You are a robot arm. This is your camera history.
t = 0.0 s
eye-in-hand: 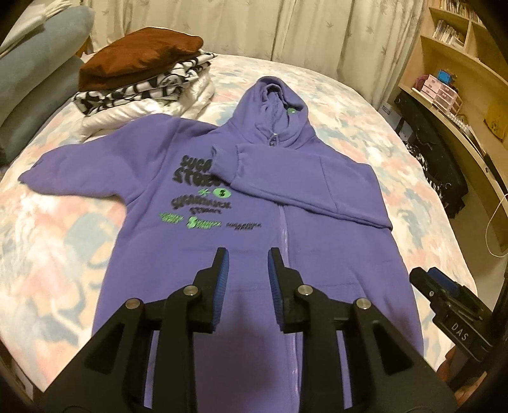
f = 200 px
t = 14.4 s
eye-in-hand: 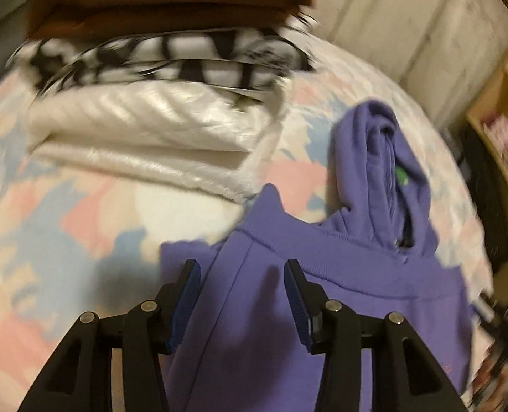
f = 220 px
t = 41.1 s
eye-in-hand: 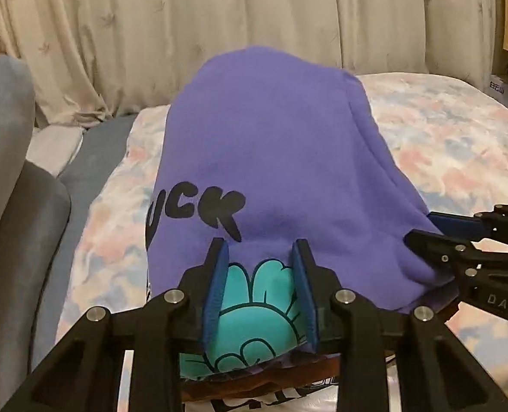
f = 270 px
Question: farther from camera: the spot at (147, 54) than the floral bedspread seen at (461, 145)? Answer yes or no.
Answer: yes

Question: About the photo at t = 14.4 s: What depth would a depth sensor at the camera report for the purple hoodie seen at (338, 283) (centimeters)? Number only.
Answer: 17.3

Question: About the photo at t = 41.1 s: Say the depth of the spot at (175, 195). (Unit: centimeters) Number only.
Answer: 17.7

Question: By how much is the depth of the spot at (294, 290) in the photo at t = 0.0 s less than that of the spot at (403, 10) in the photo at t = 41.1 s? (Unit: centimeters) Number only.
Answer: 78.0

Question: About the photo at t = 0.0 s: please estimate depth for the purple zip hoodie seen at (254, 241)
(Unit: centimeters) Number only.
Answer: 27.6

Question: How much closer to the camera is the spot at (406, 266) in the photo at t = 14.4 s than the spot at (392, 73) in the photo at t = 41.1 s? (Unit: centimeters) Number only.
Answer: 79.4

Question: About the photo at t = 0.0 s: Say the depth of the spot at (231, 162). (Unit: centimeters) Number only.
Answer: 34.8

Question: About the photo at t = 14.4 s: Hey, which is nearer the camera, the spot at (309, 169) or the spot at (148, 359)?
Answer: spot at (148, 359)

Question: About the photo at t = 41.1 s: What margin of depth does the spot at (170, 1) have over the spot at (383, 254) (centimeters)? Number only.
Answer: 60.6

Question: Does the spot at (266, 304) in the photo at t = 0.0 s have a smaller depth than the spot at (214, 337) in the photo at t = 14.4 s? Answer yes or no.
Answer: no

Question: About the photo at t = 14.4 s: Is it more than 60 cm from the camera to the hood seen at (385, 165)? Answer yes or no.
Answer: no

